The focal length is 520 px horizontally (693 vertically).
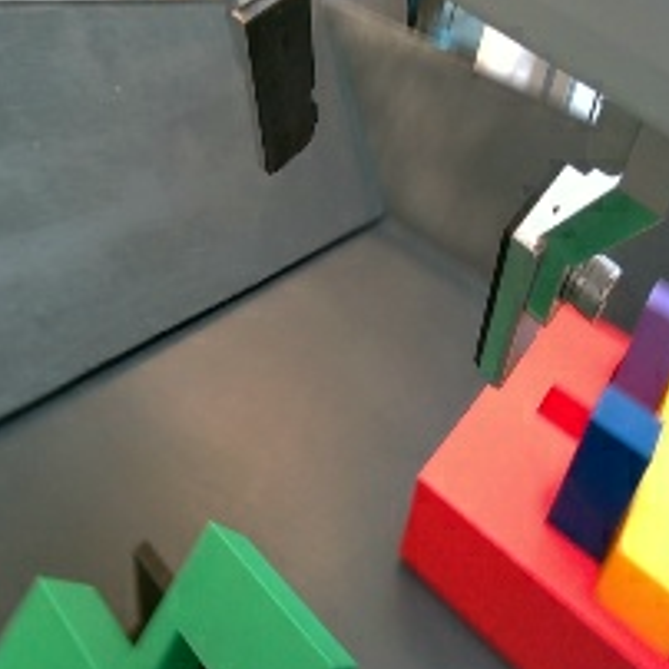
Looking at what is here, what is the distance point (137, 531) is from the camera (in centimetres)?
29.2

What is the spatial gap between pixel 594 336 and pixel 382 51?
0.336m

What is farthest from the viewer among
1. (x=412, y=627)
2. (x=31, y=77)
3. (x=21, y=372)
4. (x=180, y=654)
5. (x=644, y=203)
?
(x=31, y=77)

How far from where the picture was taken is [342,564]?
0.981 feet

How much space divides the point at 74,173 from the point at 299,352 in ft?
0.630

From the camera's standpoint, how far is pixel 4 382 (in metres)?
0.325

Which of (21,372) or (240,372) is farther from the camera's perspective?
(240,372)

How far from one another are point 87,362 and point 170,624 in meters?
0.218

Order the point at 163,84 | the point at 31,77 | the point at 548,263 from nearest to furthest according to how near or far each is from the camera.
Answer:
the point at 548,263, the point at 31,77, the point at 163,84

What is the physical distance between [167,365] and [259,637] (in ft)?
0.796

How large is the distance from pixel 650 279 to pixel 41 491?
1.619 ft

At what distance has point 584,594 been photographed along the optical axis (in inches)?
9.59

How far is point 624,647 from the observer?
22.8 cm

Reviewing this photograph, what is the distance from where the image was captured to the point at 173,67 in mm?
455

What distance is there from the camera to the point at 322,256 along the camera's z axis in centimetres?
52.5

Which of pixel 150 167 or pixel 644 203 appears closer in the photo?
pixel 644 203

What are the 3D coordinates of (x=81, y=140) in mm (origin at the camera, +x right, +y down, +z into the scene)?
(-187, -107, 388)

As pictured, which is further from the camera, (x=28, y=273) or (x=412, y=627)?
(x=28, y=273)

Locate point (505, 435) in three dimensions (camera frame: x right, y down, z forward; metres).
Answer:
(0.104, 0.046, 0.310)

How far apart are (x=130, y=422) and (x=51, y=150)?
15.9 cm

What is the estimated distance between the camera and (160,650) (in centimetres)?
17.9

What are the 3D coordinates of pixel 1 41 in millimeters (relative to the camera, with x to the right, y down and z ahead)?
(-231, -153, 368)

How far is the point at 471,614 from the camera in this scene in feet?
0.916
